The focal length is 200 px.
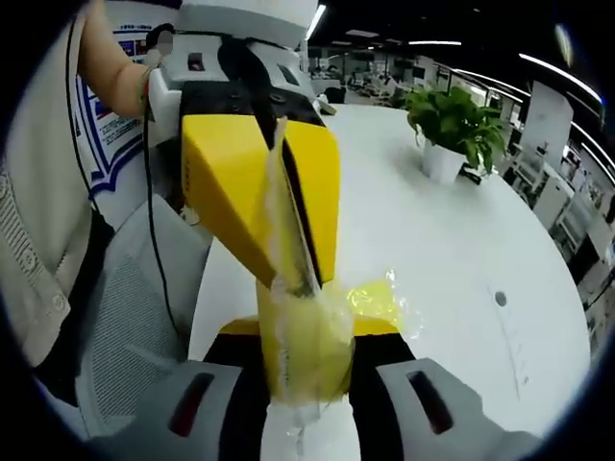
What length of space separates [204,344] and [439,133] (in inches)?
29.23

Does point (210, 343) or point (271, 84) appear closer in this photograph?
point (271, 84)

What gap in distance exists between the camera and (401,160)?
0.676 meters

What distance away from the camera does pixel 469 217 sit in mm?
450

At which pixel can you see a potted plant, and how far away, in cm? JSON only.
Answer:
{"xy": [459, 120], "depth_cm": 38.3}

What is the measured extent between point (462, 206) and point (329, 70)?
547.3cm

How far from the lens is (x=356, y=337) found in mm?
76

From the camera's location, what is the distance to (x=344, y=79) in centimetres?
435.1

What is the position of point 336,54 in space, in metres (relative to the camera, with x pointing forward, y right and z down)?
(3.834, 0.732, -4.560)

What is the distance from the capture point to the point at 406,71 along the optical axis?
3662 millimetres

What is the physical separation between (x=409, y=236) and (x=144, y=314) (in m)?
0.534

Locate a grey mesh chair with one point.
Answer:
(134, 317)

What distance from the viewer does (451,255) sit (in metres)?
0.365

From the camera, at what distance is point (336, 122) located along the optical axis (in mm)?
1022

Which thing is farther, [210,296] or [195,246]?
[195,246]

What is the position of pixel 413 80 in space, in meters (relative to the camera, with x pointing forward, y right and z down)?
(3.720, 2.735, -3.863)

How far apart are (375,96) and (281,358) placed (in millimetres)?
5660

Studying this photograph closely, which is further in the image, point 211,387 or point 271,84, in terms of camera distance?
point 271,84

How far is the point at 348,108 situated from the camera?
4.445 feet

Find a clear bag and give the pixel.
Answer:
(303, 348)
